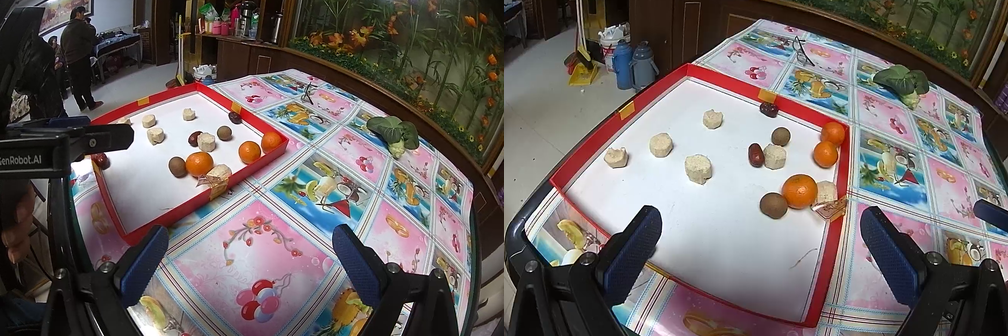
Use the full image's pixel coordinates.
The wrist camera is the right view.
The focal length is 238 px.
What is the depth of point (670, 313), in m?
0.131
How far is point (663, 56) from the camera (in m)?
1.385
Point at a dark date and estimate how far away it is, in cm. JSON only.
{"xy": [768, 109], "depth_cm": 30.8}
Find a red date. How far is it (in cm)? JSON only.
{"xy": [755, 154], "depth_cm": 24.1}
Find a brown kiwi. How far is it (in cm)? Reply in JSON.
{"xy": [773, 205], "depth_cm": 20.0}
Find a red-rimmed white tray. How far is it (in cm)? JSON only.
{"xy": [738, 250], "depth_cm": 17.9}
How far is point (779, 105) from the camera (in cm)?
31.7
